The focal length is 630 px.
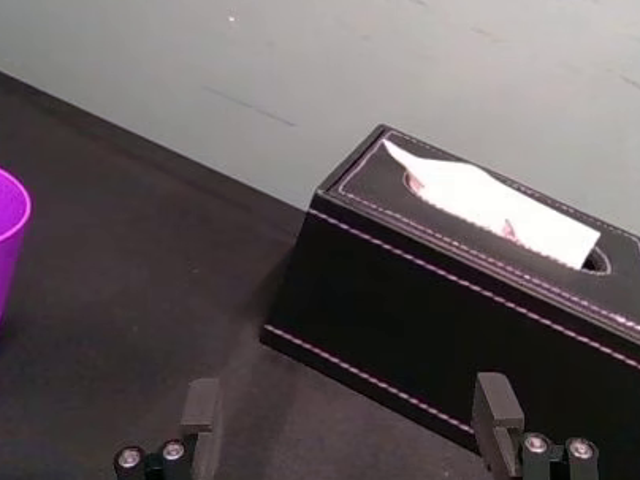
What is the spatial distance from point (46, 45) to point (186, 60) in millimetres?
203

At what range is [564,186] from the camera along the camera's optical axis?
0.654 metres

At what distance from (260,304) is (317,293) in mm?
61

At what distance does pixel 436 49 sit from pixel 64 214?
1.383ft

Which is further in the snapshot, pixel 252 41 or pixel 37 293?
pixel 252 41

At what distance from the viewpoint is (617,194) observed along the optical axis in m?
0.642

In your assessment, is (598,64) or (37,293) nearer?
(37,293)

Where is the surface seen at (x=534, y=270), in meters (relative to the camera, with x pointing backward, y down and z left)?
(-0.292, 0.014, -0.099)

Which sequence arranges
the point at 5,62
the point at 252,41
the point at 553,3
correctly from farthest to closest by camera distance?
the point at 5,62, the point at 252,41, the point at 553,3

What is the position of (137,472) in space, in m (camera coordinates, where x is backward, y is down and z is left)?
(-0.151, 0.055, 0.044)

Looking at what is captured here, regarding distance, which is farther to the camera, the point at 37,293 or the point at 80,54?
the point at 80,54

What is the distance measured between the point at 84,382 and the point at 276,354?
0.319 ft

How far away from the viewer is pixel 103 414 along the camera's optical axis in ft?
0.877

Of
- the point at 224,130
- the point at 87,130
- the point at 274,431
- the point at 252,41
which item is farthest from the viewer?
the point at 224,130

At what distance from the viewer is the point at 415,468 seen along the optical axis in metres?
0.300

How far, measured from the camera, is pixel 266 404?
0.302 metres

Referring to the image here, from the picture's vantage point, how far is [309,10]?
65.6 cm

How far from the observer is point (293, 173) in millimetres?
744

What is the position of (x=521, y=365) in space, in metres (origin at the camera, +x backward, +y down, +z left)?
(-0.288, 0.056, -0.091)

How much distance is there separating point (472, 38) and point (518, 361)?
1.394 feet

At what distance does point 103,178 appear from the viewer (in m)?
0.414

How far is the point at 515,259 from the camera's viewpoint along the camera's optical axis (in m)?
0.295

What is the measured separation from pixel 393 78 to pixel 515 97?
127mm
